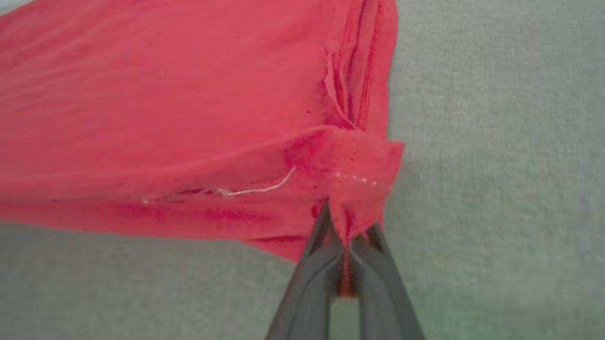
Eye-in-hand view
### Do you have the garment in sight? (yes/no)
Yes

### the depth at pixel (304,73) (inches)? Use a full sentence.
From the viewpoint of this photo, pixel (304,73) is 8.1 inches away.

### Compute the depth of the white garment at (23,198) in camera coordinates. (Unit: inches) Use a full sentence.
I don't see a white garment.

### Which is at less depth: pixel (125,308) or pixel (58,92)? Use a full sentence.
The nearer to the camera, of pixel (125,308) and pixel (58,92), is pixel (125,308).

